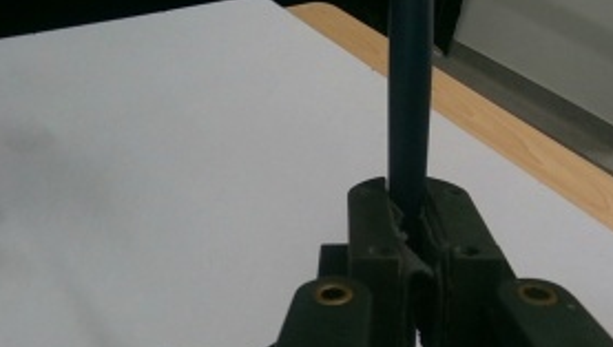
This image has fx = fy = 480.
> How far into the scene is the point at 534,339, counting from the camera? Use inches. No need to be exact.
Approximately 2 inches.
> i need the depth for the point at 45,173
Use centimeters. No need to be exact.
Approximately 34 centimeters.
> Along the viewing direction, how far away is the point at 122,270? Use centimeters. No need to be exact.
Approximately 28 centimeters.
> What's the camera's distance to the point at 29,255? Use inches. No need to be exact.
Approximately 11 inches.
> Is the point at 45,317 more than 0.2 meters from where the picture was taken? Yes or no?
Yes.
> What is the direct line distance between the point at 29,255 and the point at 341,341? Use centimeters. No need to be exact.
Approximately 28 centimeters.
